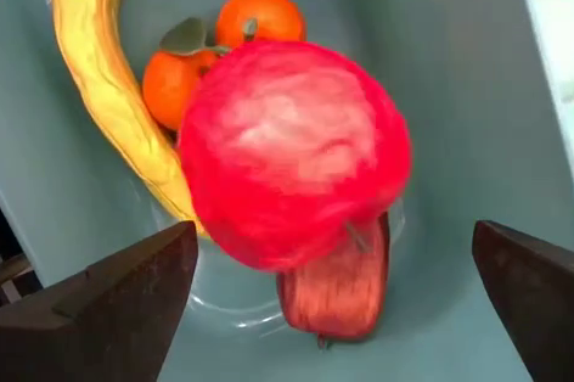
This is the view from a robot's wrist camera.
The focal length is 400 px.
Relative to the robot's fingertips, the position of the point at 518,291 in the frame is lower.
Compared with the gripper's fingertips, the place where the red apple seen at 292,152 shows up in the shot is higher.
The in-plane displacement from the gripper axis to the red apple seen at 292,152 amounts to 0.5 inches to the left and 0.9 inches up.
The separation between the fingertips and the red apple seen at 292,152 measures 1.0 inches.
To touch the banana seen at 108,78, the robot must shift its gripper 3.9 inches to the left, 1.3 inches up and 3.3 inches forward.
